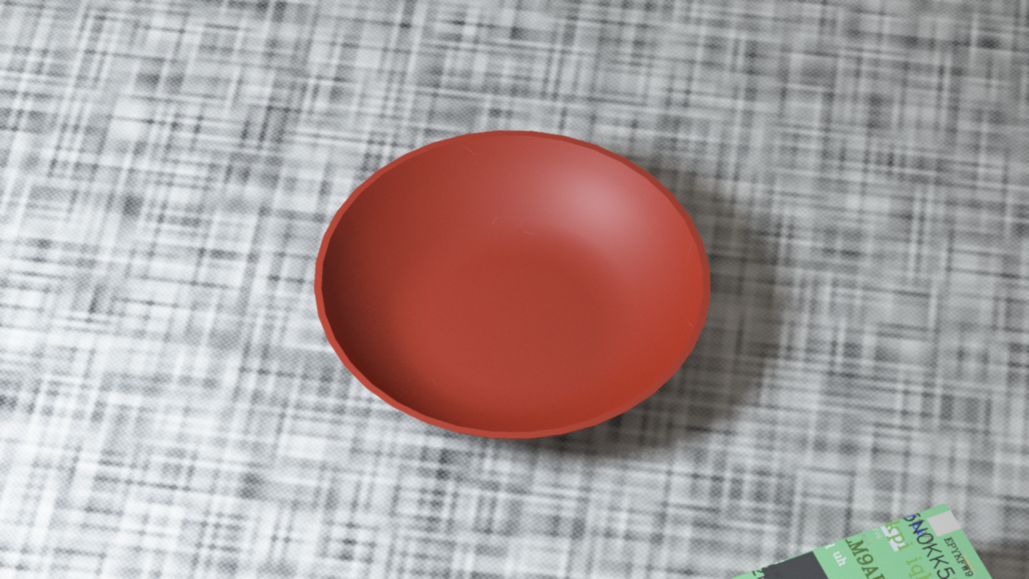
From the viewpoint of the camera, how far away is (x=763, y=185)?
146.6cm

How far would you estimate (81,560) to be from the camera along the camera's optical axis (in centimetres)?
134.4

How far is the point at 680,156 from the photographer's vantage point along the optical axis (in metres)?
1.476

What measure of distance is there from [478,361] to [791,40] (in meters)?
0.226

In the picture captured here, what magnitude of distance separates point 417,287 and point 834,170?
0.188 m

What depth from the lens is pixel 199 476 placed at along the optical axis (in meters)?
1.369

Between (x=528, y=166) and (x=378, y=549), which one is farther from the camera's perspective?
(x=528, y=166)

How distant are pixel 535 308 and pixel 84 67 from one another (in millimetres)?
237

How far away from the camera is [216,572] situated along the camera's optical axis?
1.341m

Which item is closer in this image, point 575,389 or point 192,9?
point 575,389

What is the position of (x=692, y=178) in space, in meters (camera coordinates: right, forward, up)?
(0.075, 1.468, 0.047)

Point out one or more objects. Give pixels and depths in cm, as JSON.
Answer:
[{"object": "bowl", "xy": [511, 284], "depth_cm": 142.6}]

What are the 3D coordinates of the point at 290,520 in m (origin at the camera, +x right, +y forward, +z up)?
(-0.087, 1.357, -0.090)

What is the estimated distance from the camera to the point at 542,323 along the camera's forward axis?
4.638 ft

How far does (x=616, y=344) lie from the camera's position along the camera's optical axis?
4.617ft

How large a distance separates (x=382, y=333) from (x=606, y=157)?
12.0 cm

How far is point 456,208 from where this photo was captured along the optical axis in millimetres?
1441
